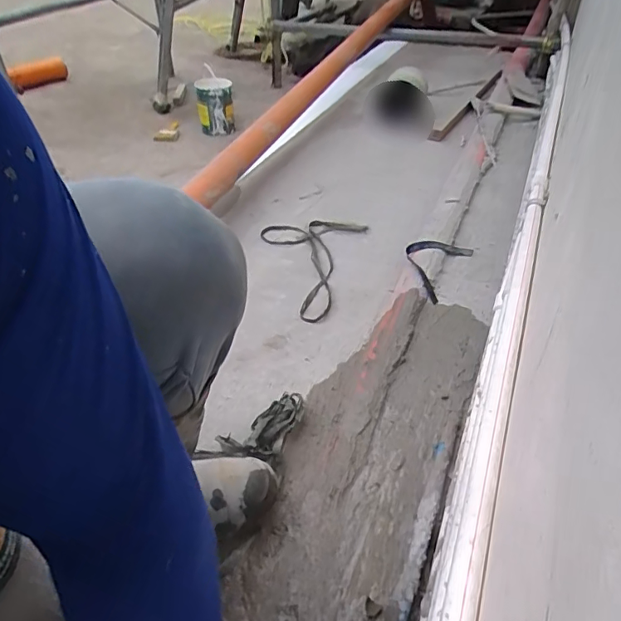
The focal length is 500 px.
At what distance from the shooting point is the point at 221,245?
1.280 feet

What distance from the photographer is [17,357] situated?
218 mm

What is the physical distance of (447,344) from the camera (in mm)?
947

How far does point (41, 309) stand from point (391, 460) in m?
0.640

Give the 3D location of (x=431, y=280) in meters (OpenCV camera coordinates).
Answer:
(0.258, -0.064, 1.068)

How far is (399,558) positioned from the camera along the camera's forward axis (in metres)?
0.661

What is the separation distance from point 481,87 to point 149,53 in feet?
4.289

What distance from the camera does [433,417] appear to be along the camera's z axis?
82.6cm

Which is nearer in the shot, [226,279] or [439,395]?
[226,279]

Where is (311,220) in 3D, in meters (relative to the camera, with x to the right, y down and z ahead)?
(0.003, -0.224, 1.249)

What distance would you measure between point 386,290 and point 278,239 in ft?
1.008

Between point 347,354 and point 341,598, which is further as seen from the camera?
point 347,354

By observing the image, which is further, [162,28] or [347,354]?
[162,28]

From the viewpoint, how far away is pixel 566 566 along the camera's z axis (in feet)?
0.771

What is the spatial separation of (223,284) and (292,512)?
0.438m

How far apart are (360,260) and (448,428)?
46.7cm

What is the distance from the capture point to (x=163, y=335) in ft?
1.248

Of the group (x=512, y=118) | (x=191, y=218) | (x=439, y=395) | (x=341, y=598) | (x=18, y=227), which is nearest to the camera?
(x=18, y=227)

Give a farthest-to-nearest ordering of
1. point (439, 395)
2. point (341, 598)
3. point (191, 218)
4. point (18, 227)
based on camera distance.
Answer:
point (439, 395)
point (341, 598)
point (191, 218)
point (18, 227)

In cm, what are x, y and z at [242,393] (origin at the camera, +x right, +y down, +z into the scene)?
(-11.8, 14.4, 86.1)

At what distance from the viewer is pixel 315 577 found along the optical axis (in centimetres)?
63.9

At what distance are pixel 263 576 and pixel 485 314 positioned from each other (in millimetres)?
660

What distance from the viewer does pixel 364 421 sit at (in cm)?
81.8
